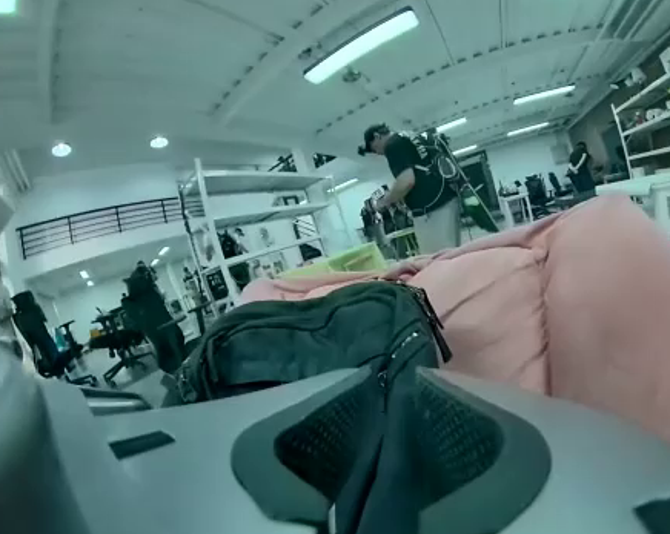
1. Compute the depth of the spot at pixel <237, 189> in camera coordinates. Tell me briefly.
2.84 m.
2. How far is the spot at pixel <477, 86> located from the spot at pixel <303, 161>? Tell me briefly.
3.49 m or so.
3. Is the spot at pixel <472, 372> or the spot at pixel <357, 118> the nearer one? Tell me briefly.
Looks like the spot at pixel <472, 372>.
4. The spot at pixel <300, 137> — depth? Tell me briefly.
Maybe 3.96 m.
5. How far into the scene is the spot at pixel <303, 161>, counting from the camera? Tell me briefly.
Estimated at 3.97 m.
